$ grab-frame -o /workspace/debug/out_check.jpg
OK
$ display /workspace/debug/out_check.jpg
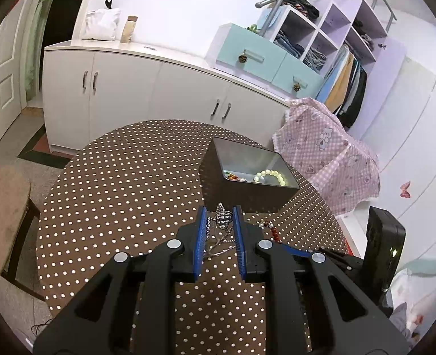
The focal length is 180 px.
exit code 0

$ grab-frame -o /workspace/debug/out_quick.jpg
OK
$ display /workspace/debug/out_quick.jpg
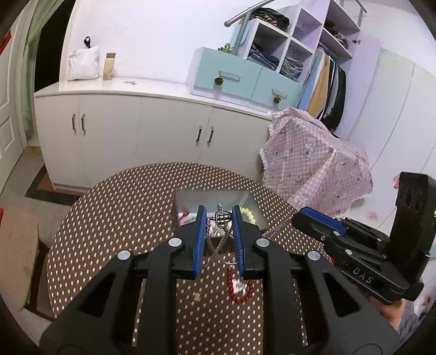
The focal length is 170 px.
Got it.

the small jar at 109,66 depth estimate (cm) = 79.1
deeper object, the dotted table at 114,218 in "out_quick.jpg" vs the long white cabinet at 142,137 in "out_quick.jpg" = long white cabinet
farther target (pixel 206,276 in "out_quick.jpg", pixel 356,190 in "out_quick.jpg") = pixel 356,190 in "out_quick.jpg"
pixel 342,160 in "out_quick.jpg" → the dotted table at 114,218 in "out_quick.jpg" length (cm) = 95.1
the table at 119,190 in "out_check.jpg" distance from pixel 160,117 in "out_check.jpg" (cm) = 76.7
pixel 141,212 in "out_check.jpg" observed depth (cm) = 20.2
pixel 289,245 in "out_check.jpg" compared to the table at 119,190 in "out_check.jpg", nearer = table at 119,190 in "out_check.jpg"
